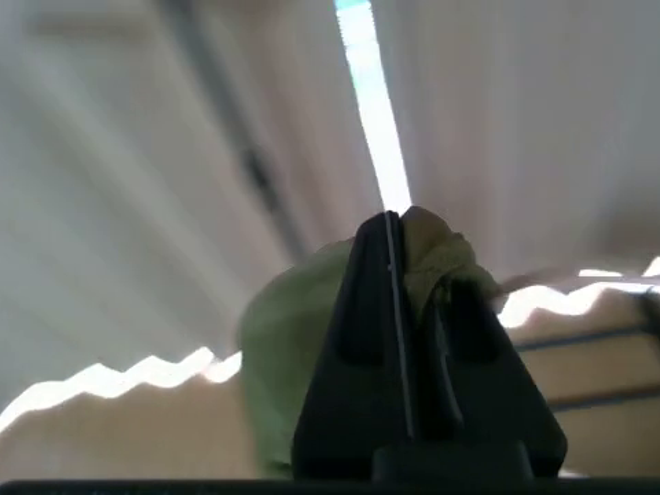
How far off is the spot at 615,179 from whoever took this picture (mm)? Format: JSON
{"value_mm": 821}
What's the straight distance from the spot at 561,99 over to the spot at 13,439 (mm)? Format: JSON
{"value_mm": 1728}
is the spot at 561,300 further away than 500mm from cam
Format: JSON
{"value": true}
